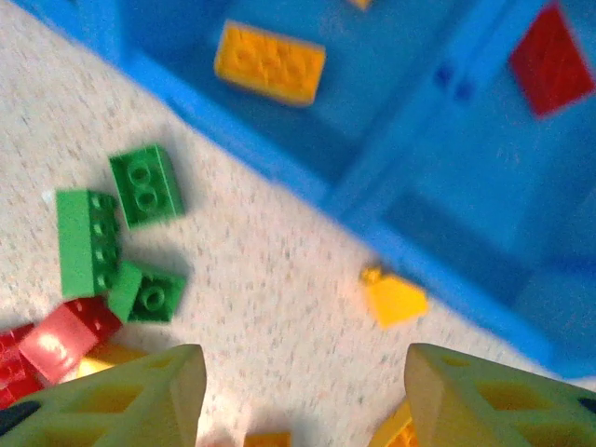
Which side edge of the image is the red lego at [551, 72] not nearer to than the yellow brick at [280, 67], left or right?
A: left B: right
Answer: A
If y grows downward from the top of the photo, does the red lego at [551, 72] have a bigger y than the green brick at [143, 172]?
A: no B: yes
Answer: A
Rotate the picture 90 degrees anticlockwise: which edge, bottom or top, is the green brick at [143, 172] now closer to?
A: top B: bottom
Answer: B
In a NumPy image array indexed as img[row, col] with row 0 at the top, is the row index of the red lego at [551, 72] smaller than that of the green brick at [143, 172]?
A: yes B: no
Answer: A
If a gripper meant to grasp the leftmost of the red lego at [551, 72] or the yellow brick at [280, 67] in the image slipped onto the other one, which did it end up grasping?
A: the yellow brick B: the red lego
Answer: B
